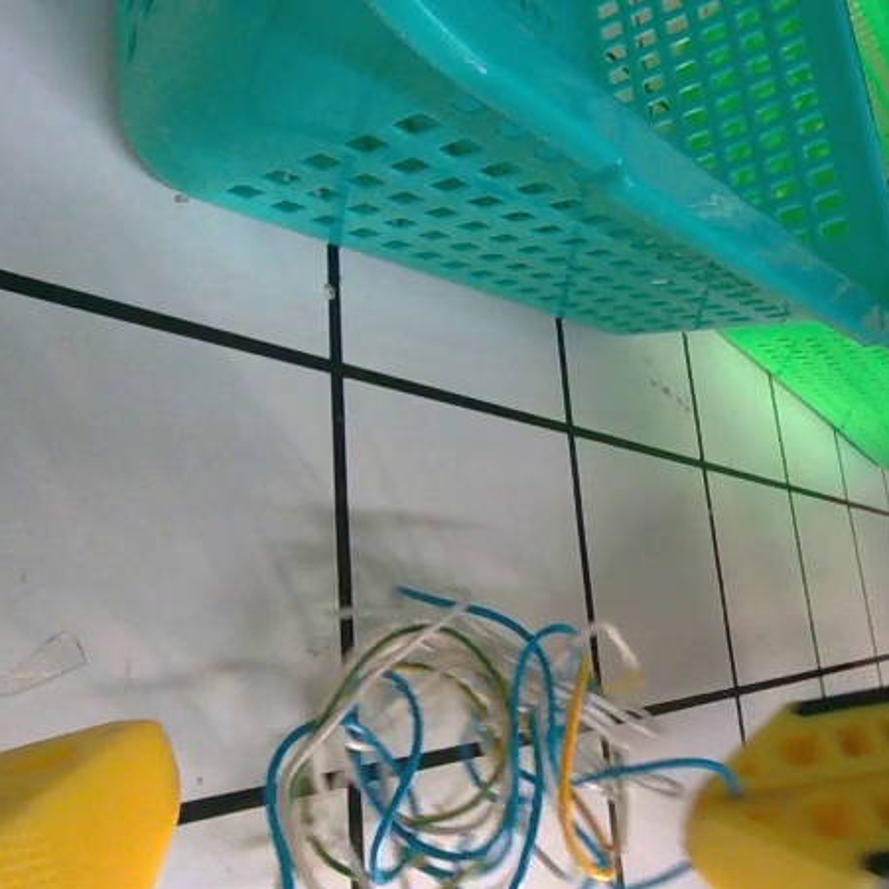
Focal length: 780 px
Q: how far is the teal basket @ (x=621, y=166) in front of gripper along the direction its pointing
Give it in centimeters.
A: 5.7 cm
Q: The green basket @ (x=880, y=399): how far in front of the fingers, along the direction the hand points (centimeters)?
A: 33.8 cm
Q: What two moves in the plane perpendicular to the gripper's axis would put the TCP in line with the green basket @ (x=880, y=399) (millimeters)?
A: Right: 182 mm and down: 80 mm
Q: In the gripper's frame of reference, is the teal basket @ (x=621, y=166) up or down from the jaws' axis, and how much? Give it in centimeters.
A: Up: 6.2 cm
